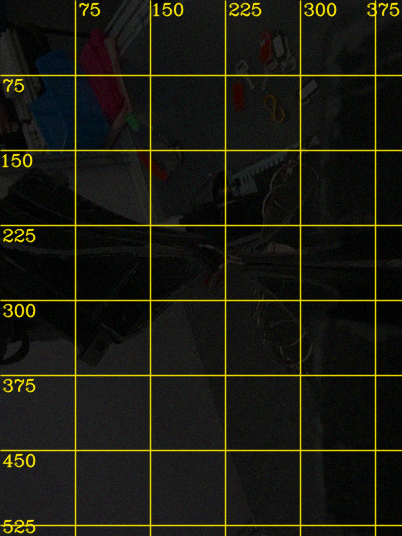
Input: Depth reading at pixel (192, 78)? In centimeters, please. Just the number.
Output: 69.5
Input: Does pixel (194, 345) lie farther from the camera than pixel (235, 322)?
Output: yes
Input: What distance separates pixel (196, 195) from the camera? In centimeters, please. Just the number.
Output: 77.0
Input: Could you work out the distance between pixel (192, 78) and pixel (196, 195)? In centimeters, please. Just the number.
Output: 23.0
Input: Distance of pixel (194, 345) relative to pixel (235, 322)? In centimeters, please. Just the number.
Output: 19.0
